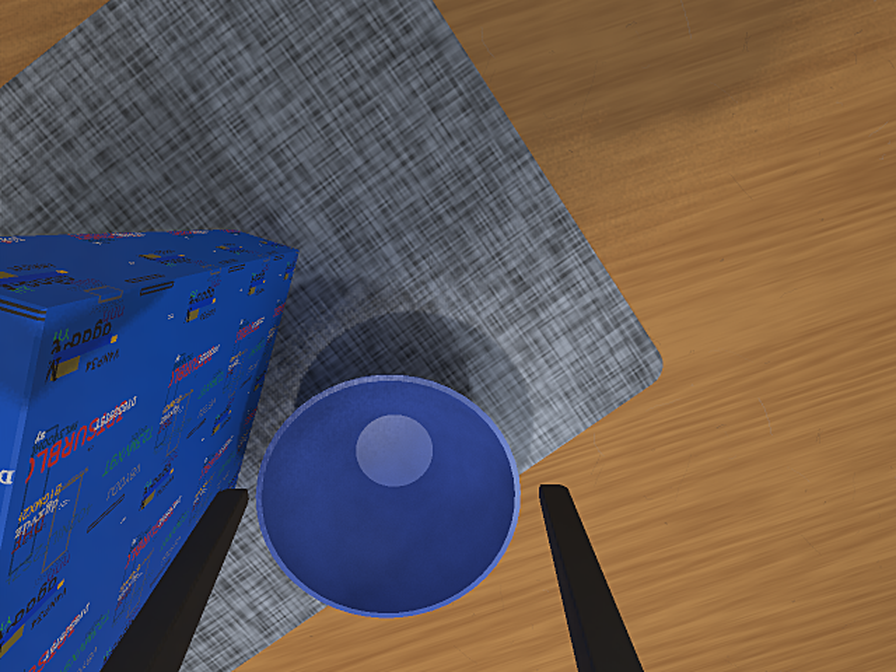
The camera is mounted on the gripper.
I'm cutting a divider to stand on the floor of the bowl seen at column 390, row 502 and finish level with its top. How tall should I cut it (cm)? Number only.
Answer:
7.0
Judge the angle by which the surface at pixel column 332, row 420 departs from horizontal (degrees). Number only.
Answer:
54
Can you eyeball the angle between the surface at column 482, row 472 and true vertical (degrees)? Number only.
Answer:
32
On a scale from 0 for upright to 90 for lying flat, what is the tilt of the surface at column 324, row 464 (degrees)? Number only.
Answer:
38
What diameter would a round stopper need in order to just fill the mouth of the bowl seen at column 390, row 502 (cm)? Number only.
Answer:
13.8
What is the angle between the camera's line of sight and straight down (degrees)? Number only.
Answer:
12
